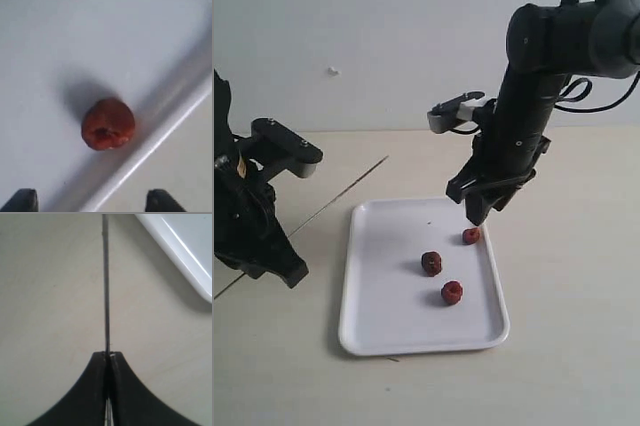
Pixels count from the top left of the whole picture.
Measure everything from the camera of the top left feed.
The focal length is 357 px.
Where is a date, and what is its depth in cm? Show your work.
Position in the image: (109, 123)
Edges: (88, 146), (128, 107)
Span in the image = √((128 − 88)² + (146 − 107)²) = 56 px
True span ≈ 2.7 cm
Distance = focal length × true span / span in the image = 357 × 2.7 / 56 = 17.2 cm
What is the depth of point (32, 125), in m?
0.19
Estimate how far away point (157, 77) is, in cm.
17.8
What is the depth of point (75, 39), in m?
0.18
